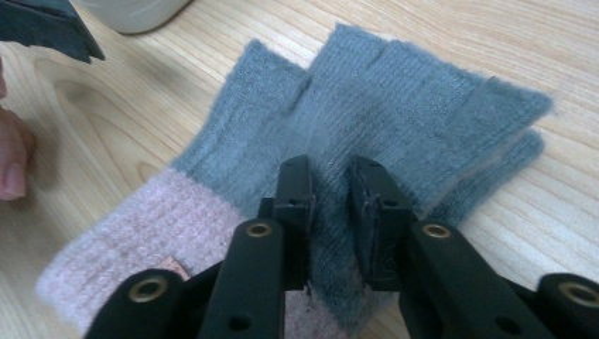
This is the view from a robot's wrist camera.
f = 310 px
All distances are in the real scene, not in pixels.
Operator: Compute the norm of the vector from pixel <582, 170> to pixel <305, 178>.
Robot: 4.4 inches.
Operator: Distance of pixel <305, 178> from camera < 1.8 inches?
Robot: Nope.
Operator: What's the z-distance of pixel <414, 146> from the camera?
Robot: 4.2 inches.
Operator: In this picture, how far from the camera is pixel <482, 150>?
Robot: 3.8 inches.
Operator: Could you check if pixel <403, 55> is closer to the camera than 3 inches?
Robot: Nope.
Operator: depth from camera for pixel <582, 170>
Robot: 4.6 inches.
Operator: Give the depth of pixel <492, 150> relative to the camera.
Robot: 3.8 inches.
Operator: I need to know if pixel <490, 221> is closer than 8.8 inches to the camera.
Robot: Yep.
